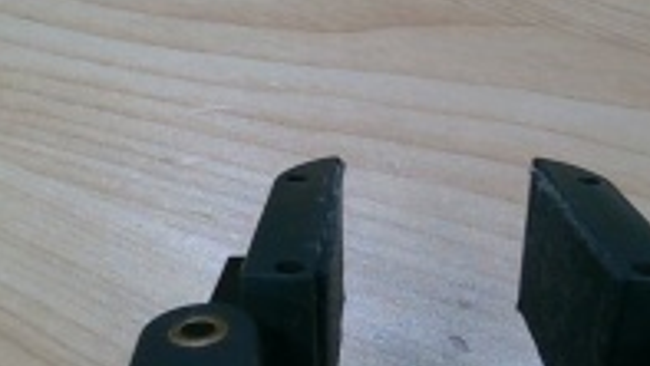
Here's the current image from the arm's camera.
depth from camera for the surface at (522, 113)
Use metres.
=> 0.157 metres
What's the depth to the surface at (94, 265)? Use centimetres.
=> 14.0 centimetres
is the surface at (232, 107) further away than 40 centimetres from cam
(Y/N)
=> N
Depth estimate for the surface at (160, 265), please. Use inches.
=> 5.5 inches
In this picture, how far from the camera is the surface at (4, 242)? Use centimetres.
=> 14.4 centimetres
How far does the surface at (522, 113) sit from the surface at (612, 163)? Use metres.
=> 0.022 metres
